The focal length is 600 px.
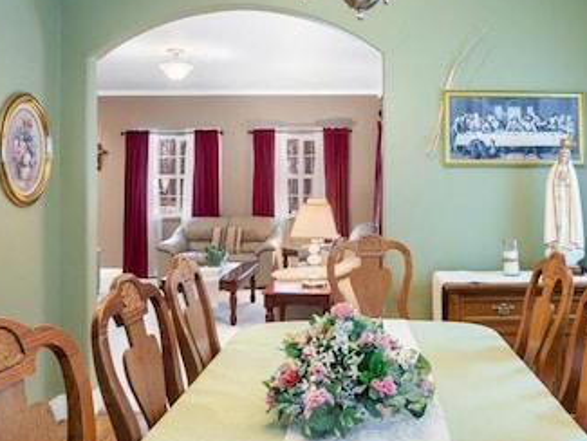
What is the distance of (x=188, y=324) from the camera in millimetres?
2105

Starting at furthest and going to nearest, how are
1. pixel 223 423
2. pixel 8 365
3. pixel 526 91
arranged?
pixel 526 91
pixel 223 423
pixel 8 365

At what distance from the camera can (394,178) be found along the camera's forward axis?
3.45m

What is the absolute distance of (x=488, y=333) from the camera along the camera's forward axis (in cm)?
228

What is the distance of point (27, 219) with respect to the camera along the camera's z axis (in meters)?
3.45

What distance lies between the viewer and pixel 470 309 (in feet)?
9.87

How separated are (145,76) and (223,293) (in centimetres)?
295

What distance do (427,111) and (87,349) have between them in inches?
98.4

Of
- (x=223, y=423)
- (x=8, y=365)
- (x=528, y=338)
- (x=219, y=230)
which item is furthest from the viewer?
(x=219, y=230)

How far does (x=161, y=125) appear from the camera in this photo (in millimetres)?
8996

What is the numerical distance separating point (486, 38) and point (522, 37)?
0.21m

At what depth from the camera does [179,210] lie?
363 inches

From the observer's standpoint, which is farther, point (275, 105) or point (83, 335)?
point (275, 105)

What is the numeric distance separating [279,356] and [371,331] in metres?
0.66

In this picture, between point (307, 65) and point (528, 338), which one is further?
point (307, 65)

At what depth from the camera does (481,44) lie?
3320 millimetres

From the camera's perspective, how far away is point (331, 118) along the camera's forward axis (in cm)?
860

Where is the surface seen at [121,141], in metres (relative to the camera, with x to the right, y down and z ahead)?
(-2.45, -1.16, 9.11)

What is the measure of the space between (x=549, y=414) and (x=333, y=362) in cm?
57

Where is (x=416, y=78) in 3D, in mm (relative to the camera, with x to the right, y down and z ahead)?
(722, -833, 3393)

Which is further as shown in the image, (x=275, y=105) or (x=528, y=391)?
(x=275, y=105)

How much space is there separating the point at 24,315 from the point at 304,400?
2.46 meters

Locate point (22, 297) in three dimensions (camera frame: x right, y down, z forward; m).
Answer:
(-1.39, 0.39, 3.39)
